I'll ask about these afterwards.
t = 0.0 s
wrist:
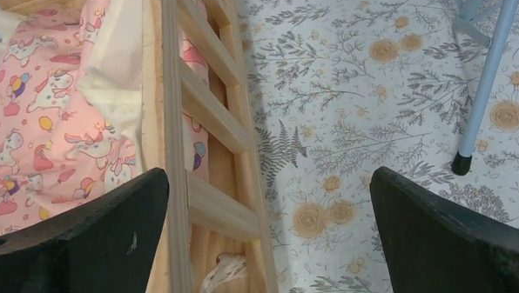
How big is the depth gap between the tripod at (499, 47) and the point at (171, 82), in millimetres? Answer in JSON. {"value_mm": 116}
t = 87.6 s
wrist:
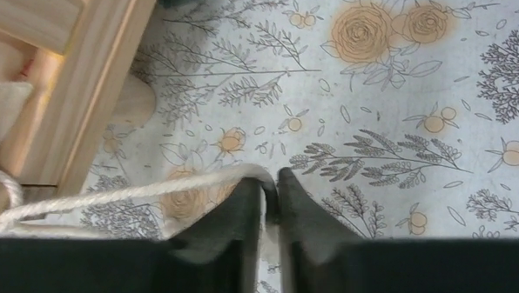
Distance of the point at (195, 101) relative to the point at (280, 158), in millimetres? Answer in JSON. {"value_mm": 79}
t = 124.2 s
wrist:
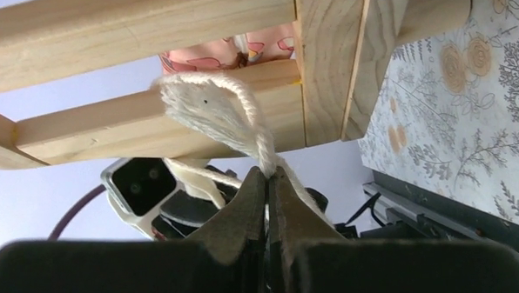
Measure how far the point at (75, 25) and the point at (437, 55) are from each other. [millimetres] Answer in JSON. {"value_mm": 277}
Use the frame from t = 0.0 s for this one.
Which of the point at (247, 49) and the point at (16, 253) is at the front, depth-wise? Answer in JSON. {"value": "point at (16, 253)"}
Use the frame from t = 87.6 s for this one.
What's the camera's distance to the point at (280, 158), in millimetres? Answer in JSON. {"value_mm": 260}
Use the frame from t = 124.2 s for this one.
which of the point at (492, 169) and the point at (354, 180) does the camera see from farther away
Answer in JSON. {"value": "point at (354, 180)"}
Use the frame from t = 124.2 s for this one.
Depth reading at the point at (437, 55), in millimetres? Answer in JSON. {"value_mm": 303}
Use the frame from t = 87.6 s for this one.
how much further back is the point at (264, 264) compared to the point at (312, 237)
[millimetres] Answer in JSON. {"value_mm": 176}
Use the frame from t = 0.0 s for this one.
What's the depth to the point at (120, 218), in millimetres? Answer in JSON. {"value_mm": 106}
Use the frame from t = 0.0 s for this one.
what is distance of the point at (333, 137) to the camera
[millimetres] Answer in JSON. {"value_mm": 511}
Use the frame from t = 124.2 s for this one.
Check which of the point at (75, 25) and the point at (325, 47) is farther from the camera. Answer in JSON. {"value": "point at (325, 47)"}
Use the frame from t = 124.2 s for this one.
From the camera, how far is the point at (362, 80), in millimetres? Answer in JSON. {"value_mm": 185}
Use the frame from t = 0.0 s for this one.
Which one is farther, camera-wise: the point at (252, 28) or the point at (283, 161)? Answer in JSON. {"value": "point at (252, 28)"}
